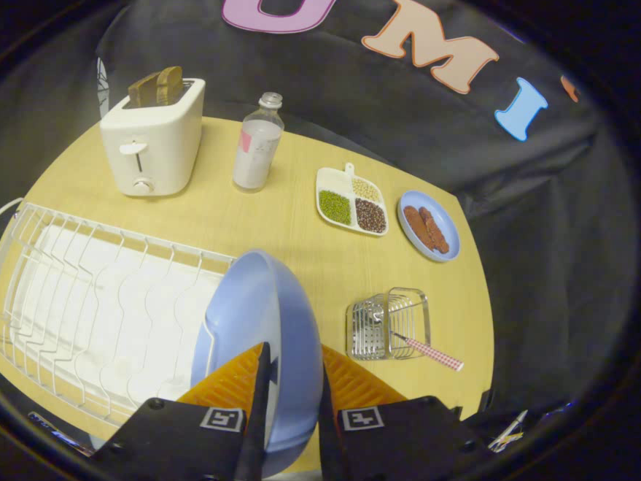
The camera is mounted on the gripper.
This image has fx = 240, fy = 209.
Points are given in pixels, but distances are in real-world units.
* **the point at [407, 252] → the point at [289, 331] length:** 0.42m
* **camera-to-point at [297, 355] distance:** 0.09m
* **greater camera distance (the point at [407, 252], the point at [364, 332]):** The point at [407, 252]
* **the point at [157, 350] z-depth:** 0.21m
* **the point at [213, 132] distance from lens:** 0.44m
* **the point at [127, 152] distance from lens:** 0.21m
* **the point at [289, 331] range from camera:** 0.10m
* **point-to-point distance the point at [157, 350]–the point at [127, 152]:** 0.29m
